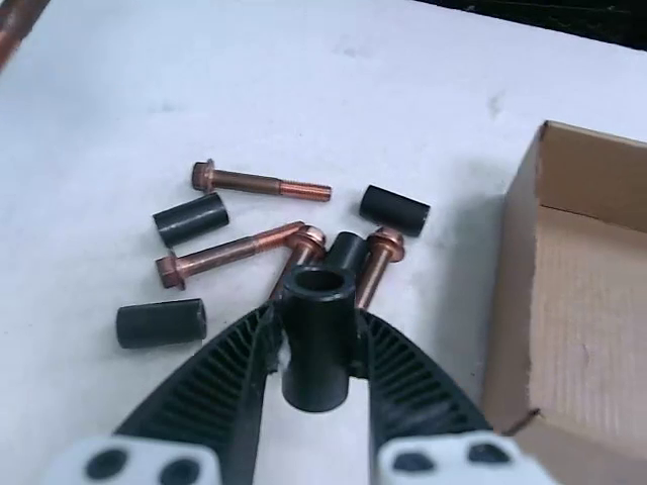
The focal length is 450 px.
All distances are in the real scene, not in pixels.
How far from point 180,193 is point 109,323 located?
7.6 cm

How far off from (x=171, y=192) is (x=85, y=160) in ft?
0.177

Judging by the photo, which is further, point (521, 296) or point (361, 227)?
point (361, 227)

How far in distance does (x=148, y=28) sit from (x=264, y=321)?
29.7 centimetres

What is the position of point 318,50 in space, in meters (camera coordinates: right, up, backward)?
(-0.010, 0.136, -0.324)

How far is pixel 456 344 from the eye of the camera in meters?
0.202

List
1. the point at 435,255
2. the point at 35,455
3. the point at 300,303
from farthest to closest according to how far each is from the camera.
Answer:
the point at 435,255 > the point at 35,455 > the point at 300,303

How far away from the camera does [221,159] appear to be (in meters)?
0.257

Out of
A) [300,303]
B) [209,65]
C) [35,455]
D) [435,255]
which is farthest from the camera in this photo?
[209,65]

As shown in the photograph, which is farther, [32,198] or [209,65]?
[209,65]

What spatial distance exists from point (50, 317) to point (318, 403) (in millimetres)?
137

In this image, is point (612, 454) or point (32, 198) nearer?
point (612, 454)

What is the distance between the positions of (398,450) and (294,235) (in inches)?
5.95

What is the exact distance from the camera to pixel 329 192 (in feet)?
0.784

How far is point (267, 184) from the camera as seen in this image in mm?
237

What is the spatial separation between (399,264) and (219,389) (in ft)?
0.463

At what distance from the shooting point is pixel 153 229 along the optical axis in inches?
8.93

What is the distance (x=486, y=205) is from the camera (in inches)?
9.80

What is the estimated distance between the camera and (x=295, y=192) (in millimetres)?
237

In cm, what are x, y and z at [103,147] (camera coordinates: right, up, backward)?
(-12.8, 5.4, -25.7)

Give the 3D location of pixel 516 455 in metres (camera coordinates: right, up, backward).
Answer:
(0.030, -0.035, -0.075)

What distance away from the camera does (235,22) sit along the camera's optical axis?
33.9cm

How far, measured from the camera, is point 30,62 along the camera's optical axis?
299mm
